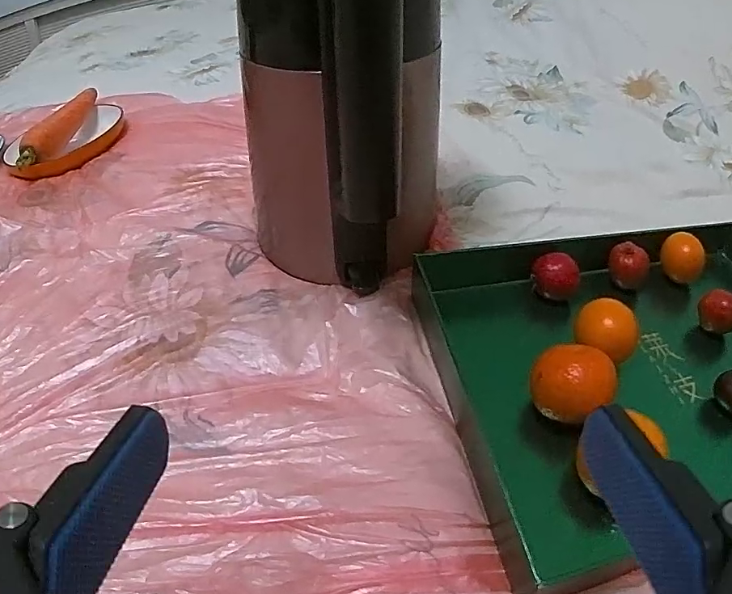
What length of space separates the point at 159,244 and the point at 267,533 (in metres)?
0.256

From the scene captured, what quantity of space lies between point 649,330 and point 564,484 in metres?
0.137

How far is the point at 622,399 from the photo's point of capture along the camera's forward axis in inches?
9.97

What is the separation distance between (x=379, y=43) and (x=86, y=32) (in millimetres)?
1287

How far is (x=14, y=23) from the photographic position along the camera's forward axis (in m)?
1.503

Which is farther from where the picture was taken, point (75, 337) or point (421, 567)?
point (75, 337)

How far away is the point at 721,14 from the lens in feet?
1.909

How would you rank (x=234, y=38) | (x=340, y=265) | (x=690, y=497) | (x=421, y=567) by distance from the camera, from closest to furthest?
(x=690, y=497) → (x=421, y=567) → (x=340, y=265) → (x=234, y=38)

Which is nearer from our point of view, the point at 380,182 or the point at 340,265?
the point at 380,182

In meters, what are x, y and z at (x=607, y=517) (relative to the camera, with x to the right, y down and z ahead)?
(0.114, 0.108, 0.201)

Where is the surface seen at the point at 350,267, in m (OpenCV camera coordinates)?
(-0.011, -0.020, 0.341)

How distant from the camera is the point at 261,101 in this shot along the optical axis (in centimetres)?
28.8

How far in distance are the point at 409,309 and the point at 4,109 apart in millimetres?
833

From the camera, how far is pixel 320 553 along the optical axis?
0.190m

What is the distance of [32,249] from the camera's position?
1.220 ft

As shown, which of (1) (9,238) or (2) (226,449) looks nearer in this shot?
(2) (226,449)

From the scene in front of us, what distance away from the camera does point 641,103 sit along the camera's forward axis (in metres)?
0.564

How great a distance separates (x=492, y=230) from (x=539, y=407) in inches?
7.01

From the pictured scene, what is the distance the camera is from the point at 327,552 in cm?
19.0

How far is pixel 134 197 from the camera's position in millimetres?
420

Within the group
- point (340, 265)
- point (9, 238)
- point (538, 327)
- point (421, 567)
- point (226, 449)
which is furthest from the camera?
point (9, 238)

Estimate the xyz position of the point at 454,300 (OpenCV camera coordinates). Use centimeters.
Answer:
(5.9, 0.2, 32.6)

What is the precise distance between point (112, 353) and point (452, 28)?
822mm
